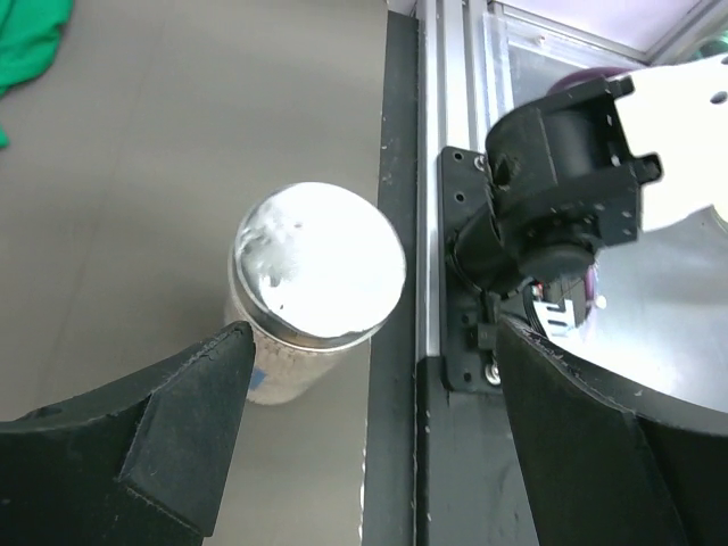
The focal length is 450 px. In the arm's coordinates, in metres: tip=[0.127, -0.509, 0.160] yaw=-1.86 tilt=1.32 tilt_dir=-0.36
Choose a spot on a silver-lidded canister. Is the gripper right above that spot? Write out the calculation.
Silver-lidded canister: pixel (316, 270)
Spot straight below the gripper: (370, 332)
Error right in the image ≈ -0.021 m
Error up in the image ≈ 0.020 m
Image right, in the arm's axes = (cos(yaw), sin(yaw)) = (cos(-1.86), sin(-1.86)) = (-0.285, -0.958)
Image up, in the arm's axes = (-sin(yaw), cos(yaw)) = (0.958, -0.285)
Move = error right · image right + error up · image up = -0.021 · (-0.285, -0.958) + 0.020 · (0.958, -0.285) = (0.025, 0.014) m
New position = tip + move = (0.127, -0.509) + (0.025, 0.014) = (0.152, -0.495) m
Length of the move = √(0.025² + 0.014²) = 0.029 m
Lined up (within 0.02 m)? 0.029 ≥ 0.02, so no
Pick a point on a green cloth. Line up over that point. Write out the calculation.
Green cloth: pixel (31, 23)
Spot straight below the gripper: (370, 332)
Error right in the image ≈ -0.203 m
Error up in the image ≈ 0.222 m
Image right, in the arm's axes = (cos(yaw), sin(yaw)) = (cos(-1.86), sin(-1.86)) = (-0.285, -0.958)
Image up, in the arm's axes = (-sin(yaw), cos(yaw)) = (0.958, -0.285)
Move = error right · image right + error up · image up = -0.203 · (-0.285, -0.958) + 0.222 · (0.958, -0.285) = (0.271, 0.131) m
New position = tip + move = (0.127, -0.509) + (0.271, 0.131) = (0.398, -0.378) m
Length of the move = √(0.271² + 0.131²) = 0.301 m
Lined up before moving (within 0.02 m)? 0.301 ≥ 0.02, so no
